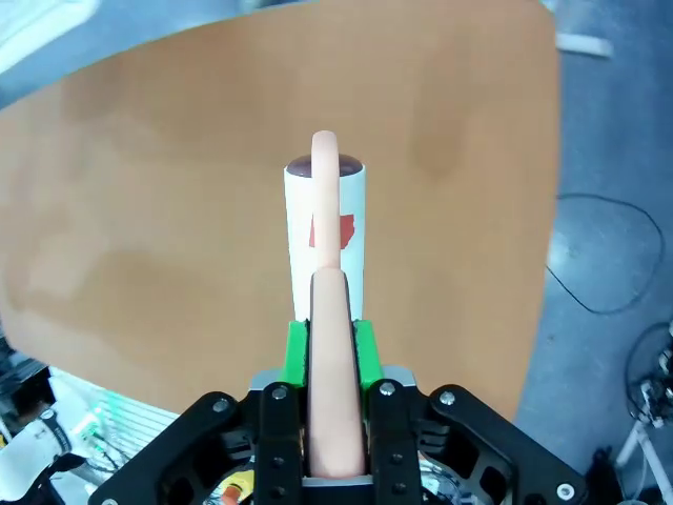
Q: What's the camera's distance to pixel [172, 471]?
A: 0.082 metres
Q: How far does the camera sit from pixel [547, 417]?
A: 1.335 metres
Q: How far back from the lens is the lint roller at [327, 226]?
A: 0.169 metres
